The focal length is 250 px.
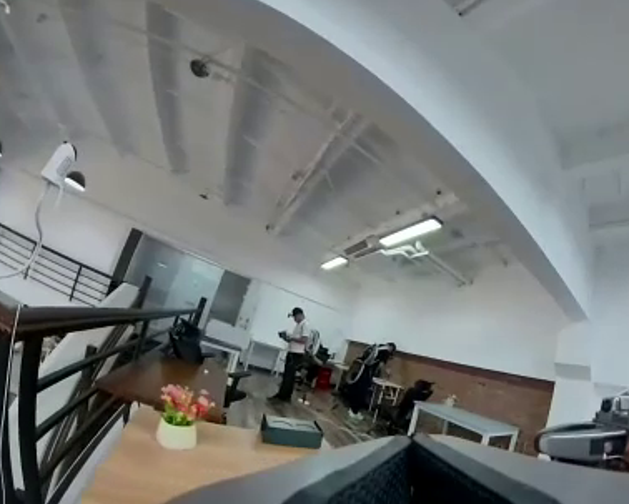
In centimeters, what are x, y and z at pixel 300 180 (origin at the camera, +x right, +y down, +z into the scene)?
(-24.3, -111.6, 414.9)

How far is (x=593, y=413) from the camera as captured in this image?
3.551 ft

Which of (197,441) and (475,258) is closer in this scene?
(197,441)

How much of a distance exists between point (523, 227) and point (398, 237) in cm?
219.9

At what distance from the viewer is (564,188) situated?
154.4cm

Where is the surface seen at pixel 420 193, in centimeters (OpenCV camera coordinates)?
(132.8, -81.4, 315.3)

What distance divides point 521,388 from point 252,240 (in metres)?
6.46

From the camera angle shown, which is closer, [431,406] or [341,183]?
[431,406]

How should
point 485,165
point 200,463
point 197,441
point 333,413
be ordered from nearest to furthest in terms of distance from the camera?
1. point 200,463
2. point 197,441
3. point 485,165
4. point 333,413

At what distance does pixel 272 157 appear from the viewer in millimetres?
4220

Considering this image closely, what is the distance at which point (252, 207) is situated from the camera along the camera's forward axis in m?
6.23

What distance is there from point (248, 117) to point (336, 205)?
1.92 m

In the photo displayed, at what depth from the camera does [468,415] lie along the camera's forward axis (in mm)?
2352

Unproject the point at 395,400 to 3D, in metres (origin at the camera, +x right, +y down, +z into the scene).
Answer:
(1.346, 2.708, 3.939)

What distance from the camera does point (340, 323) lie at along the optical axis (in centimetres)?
633.4

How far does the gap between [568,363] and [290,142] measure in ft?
14.54

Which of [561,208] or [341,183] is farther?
[341,183]

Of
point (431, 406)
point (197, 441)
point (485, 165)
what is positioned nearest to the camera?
point (197, 441)

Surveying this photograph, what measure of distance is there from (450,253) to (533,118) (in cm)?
261.6

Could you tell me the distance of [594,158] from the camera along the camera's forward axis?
125.3cm

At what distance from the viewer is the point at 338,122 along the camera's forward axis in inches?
112.48

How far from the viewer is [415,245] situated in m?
3.30

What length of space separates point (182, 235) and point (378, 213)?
4.82 m
